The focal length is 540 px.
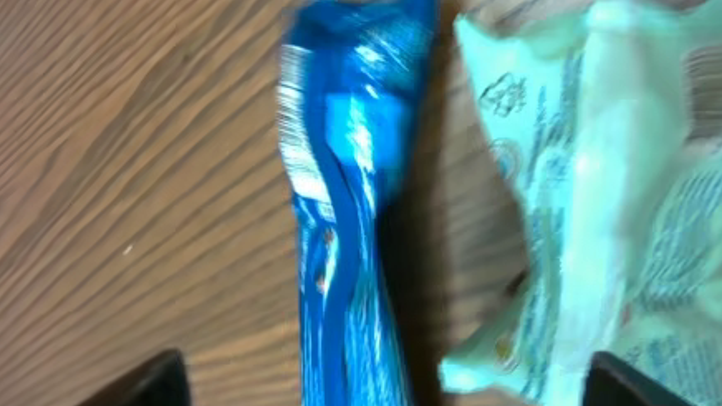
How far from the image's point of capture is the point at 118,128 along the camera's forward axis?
0.790 feet

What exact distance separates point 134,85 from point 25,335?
7.49 inches

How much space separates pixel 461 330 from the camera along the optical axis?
191 mm

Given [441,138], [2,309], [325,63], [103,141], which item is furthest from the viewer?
[2,309]

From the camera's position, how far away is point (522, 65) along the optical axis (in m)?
0.12

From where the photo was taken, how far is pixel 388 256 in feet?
0.64

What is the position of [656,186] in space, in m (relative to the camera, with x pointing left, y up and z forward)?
(-0.064, 0.004, 0.113)

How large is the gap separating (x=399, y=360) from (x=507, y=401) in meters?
0.05

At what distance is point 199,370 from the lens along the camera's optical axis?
0.26 meters

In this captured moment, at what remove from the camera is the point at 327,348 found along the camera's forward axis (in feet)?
0.56

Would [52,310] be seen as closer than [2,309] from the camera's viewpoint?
Yes

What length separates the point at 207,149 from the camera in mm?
221

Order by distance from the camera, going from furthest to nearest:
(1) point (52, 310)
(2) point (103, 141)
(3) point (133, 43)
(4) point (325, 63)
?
(1) point (52, 310) > (2) point (103, 141) > (3) point (133, 43) > (4) point (325, 63)

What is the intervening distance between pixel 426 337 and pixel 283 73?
10.7 cm

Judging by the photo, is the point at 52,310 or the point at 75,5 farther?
the point at 52,310

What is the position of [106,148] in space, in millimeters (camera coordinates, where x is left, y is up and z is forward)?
(115, 25, 248)

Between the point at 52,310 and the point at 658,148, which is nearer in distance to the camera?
the point at 658,148

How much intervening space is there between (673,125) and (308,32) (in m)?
0.10

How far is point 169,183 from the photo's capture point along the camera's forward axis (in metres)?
0.24

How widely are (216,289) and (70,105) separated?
0.358 feet

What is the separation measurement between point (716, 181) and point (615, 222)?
0.03 meters

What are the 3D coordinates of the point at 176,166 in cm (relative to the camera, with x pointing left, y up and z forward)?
(7.8, 1.6, 23.1)

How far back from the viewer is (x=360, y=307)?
163mm
